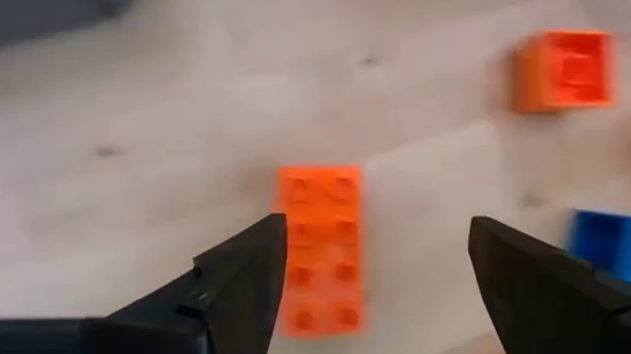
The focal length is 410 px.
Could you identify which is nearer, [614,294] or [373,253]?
[614,294]

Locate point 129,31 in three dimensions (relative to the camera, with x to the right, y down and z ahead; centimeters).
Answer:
(-7.1, -5.5, 15.7)

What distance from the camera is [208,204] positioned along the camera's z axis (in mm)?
163

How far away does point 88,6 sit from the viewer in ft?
0.49

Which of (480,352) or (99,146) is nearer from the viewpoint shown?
(99,146)

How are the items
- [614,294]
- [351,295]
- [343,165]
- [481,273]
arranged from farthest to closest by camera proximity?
[343,165], [351,295], [481,273], [614,294]

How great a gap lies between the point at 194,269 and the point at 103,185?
101mm

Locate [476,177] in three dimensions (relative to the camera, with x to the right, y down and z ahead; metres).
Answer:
(0.072, 0.000, 0.176)

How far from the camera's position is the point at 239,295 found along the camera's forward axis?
0.247 ft

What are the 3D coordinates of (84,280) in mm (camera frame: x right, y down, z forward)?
(-87, 39, 159)

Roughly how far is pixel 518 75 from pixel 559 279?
0.14 m

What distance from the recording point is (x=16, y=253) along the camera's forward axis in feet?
0.51

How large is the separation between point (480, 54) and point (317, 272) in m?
0.12

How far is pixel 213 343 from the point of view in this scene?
65mm

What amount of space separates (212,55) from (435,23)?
0.10 metres

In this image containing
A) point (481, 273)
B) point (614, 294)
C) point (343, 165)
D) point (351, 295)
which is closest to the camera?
point (614, 294)

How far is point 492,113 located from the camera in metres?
0.18

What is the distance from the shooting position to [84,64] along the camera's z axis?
155mm

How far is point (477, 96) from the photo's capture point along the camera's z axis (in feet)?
0.57

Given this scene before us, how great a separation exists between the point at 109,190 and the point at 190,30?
6.9 cm

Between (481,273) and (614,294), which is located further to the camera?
(481,273)

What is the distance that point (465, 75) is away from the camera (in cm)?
17.4
